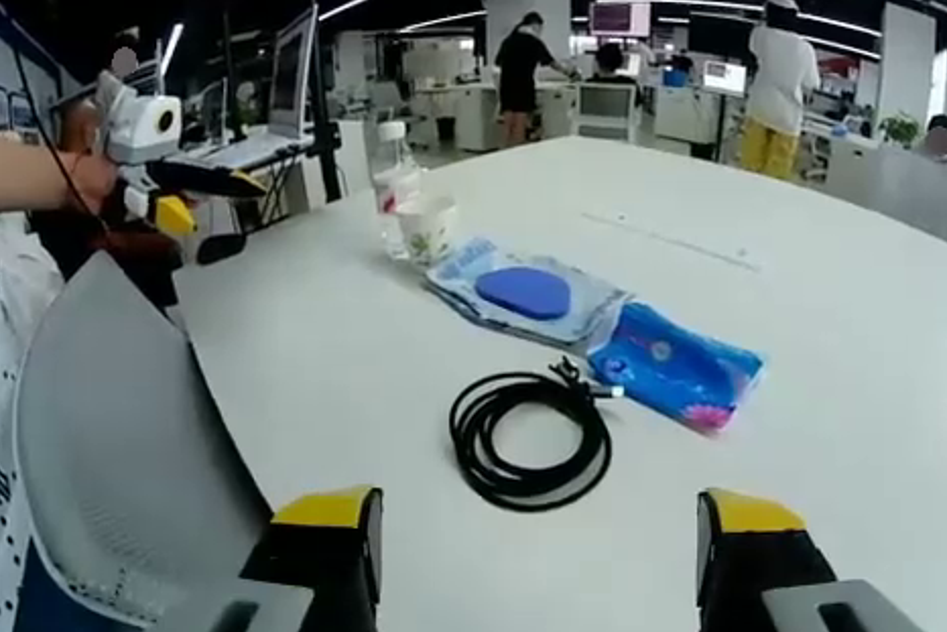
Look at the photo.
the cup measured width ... 6.5 cm
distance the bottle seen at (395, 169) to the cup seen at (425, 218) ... 8.6 cm
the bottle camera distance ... 48.4 cm
